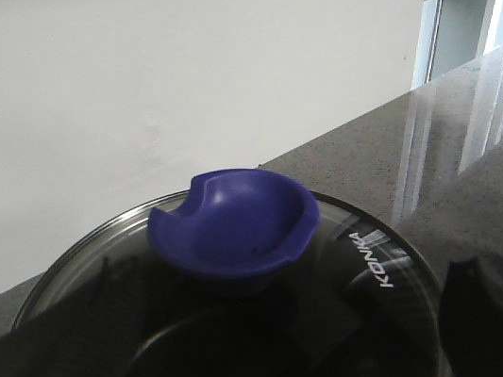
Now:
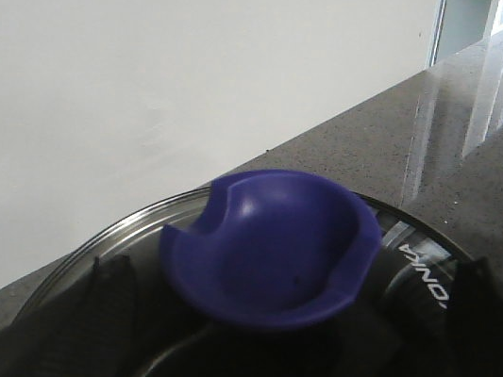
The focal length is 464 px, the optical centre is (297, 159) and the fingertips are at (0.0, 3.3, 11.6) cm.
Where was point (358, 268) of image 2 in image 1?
[300, 239]
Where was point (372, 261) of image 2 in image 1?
[312, 235]
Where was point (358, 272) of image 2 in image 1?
[299, 242]
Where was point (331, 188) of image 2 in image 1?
[287, 183]
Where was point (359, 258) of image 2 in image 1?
[301, 233]
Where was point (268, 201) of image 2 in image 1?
[237, 192]
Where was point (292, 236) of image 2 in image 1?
[253, 219]
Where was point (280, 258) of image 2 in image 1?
[242, 235]
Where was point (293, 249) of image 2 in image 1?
[252, 228]
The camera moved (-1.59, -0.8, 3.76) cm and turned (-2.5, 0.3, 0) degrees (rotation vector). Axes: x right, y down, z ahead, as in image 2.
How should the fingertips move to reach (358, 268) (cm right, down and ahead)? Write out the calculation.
Same point in image 1: (300, 239)
Lens distortion: small
Without the rotation = (300, 239) rotated by (2.5, -0.3, 0) degrees = (298, 218)
Shift in x = 298 − 358 = -60 px
Pixels from centre = 298 − 297 = 1 px
Depth = (focal length × move right − pixels from centre × move ahead) / shift = (464 × (-1.59) − 1 × 3.76) / (-60) = (-737.76 − 3.76) / (-60) = -741.52 / (-60) = 12.4 cm
Right of the camera = (x − centre x) × depth / focal length = (358 − 297) × 12.4 / 464 = 1.6 cm
Down from the camera = (y − centre y) × depth / focal length = (268 − 159) × 12.4 / 464 = 2.9 cm
From the fingertips = (right, down, depth) − fingertips = (1.6, 2.9, 12.4) − (0.0, 3.3, 11.6) = (1.6, -0.4, 0.8) cm
Would the fingertips close on that exact spot? maybe
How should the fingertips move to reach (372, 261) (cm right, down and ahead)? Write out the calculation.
Same point in image 1: (312, 235)
Lens distortion: small
Without the rotation = (312, 235) rotated by (2.5, -0.3, 0) degrees = (309, 214)
Shift in x = 309 − 372 = -63 px
Pixels from centre = 309 − 297 = 12 px
Depth = (focal length × move right − pixels from centre × move ahead) / shift = (464 × (-1.59) − 12 × 3.76) / (-63) = (-737.76 − 45.12) / (-63) = -782.88 / (-63) = 12.4 cm
Right of the camera = (x − centre x) × depth / focal length = (372 − 297) × 12.4 / 464 = 2.0 cm
Down from the camera = (y − centre y) × depth / focal length = (261 − 159) × 12.4 / 464 = 2.7 cm
From the fingertips = (right, down, depth) − fingertips = (2.0, 2.7, 12.4) − (0.0, 3.3, 11.6) = (2.0, -0.6, 0.8) cm
Would the fingertips close on that exact spot? maybe
